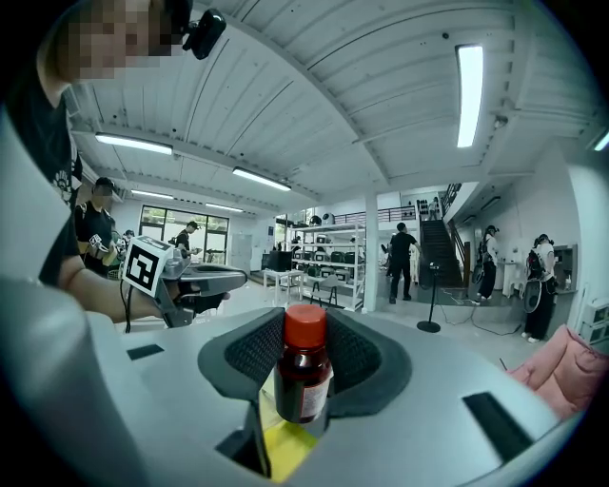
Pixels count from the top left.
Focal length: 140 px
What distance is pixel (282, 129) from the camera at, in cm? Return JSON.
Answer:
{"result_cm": 172.6}
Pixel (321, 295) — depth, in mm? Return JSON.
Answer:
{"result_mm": 2731}
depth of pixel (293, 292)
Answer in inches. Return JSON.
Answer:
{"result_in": 160.9}
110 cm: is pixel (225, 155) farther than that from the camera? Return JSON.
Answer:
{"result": true}
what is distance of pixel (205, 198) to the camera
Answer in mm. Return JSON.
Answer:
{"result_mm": 4265}
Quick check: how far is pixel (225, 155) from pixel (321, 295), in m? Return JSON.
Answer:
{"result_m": 3.218}
